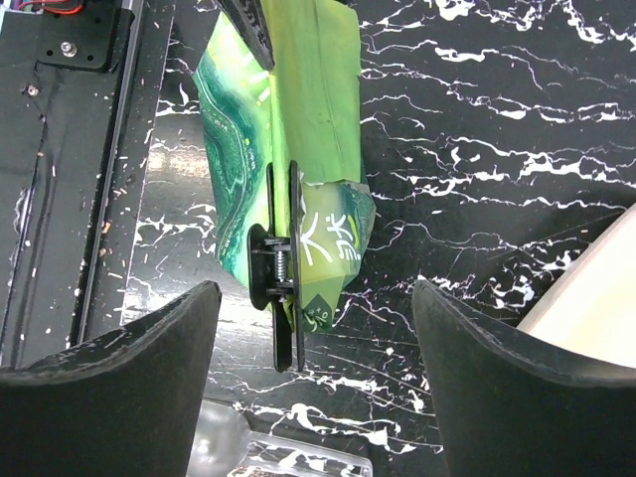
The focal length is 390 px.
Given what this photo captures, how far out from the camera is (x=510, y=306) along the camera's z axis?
379mm

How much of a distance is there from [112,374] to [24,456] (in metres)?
0.018

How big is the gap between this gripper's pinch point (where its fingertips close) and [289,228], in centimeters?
3.9

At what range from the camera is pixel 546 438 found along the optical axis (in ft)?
0.209

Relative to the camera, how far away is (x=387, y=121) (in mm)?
394

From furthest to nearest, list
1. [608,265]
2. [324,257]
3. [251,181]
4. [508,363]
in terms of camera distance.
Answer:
1. [608,265]
2. [251,181]
3. [324,257]
4. [508,363]

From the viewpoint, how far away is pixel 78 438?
0.062m

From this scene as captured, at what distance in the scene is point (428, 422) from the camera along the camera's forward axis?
1.197 feet

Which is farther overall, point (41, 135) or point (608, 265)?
point (41, 135)

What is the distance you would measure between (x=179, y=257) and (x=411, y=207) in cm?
23.2

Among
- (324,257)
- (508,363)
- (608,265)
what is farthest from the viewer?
(608,265)

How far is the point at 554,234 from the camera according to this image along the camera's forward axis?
1.272ft

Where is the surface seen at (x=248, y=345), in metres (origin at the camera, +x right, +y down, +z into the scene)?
(-0.069, 0.097, 0.367)

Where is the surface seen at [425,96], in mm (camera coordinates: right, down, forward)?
(107, -150, 398)

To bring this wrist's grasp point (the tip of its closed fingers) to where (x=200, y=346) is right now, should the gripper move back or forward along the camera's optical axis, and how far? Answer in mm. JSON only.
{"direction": "back", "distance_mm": 26}

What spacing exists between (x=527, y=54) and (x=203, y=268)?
1.317 feet

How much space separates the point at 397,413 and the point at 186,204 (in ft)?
0.934

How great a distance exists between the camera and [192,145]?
38.6 centimetres

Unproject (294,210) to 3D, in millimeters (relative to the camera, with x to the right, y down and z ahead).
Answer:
(-12, -15, 177)

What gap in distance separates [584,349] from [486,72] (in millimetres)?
288

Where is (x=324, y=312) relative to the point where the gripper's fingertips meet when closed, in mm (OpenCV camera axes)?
(3, 19, 66)

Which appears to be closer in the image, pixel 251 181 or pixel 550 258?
pixel 251 181

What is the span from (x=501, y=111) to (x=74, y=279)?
456 millimetres

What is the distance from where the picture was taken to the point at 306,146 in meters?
0.212

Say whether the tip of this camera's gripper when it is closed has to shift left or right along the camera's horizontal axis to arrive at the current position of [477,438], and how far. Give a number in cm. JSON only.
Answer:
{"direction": "right", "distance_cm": 3.8}

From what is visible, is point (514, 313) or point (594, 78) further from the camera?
point (594, 78)

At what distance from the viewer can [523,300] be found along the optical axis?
0.380 m
